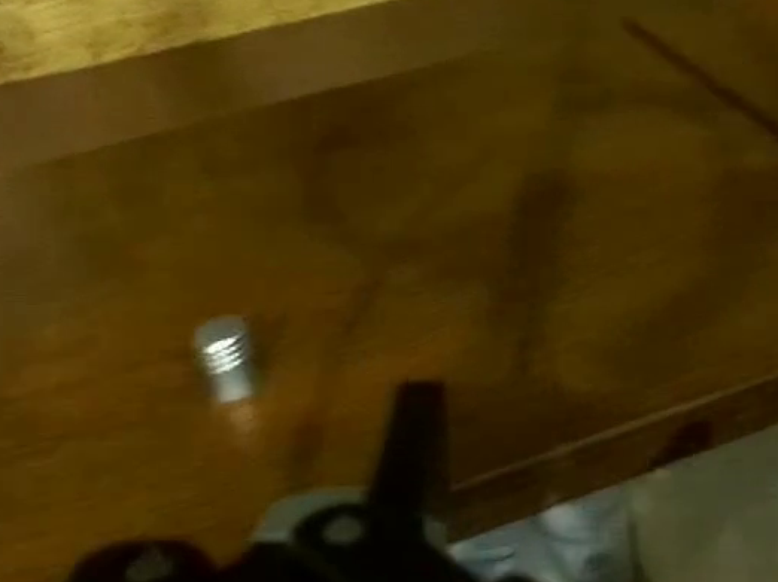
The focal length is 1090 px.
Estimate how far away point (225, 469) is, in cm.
24.5
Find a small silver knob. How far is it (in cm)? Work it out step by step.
Location: (225, 355)
Edges: (217, 317), (232, 401)
Span in pixels = sqrt((232 - 217)^2 + (401 - 317)^2) = 85 px
Real span: about 2.1 cm
Depth = focal length * real span / span in pixels = 1090 * 2.1 / 85 = 26.9 cm
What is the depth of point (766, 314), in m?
0.269
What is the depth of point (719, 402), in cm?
24.9
